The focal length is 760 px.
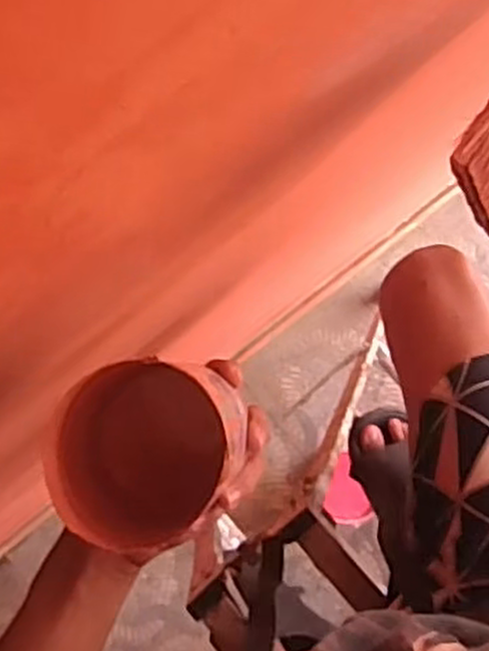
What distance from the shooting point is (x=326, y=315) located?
2045 mm

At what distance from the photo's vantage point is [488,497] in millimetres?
600

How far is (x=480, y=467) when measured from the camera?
60.2 centimetres

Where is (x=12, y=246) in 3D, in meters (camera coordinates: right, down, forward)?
(-0.081, -0.030, 0.274)

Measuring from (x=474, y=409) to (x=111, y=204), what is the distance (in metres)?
0.410

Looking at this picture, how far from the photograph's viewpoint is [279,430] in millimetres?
2081

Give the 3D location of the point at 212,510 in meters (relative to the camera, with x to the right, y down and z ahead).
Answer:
(-0.016, 0.104, 0.466)

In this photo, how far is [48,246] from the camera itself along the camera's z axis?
301 mm

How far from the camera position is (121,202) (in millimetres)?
311

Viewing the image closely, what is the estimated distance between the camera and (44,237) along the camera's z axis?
0.948ft

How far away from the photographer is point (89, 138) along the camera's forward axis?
0.230 m

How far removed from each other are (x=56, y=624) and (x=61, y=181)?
32.9 centimetres

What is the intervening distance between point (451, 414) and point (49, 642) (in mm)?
331

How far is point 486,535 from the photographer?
59.0cm

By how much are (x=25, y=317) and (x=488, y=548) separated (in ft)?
1.308

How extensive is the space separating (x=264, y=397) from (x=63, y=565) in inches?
60.33

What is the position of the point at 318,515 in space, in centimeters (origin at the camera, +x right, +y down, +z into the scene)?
(7.5, 17.9, 76.4)
